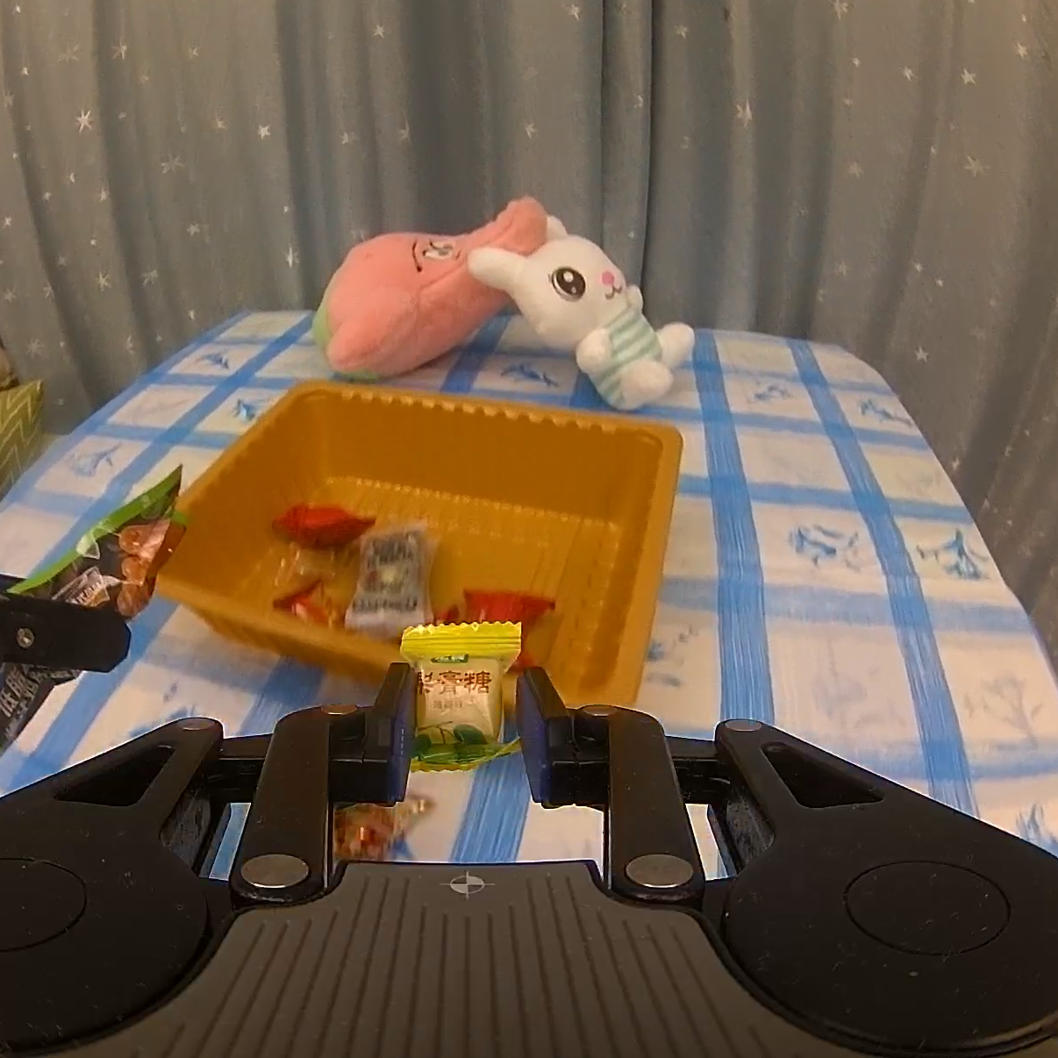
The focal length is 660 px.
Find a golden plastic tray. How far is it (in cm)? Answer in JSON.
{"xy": [538, 501], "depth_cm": 42.6}
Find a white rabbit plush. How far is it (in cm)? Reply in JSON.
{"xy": [577, 299], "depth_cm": 48.6}
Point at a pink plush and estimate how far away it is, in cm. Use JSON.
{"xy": [402, 299], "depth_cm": 53.3}
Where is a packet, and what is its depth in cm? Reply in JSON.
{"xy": [460, 663], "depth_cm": 14.1}
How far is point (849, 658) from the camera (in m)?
0.318
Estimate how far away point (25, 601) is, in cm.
13.3
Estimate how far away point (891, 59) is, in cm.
47.6
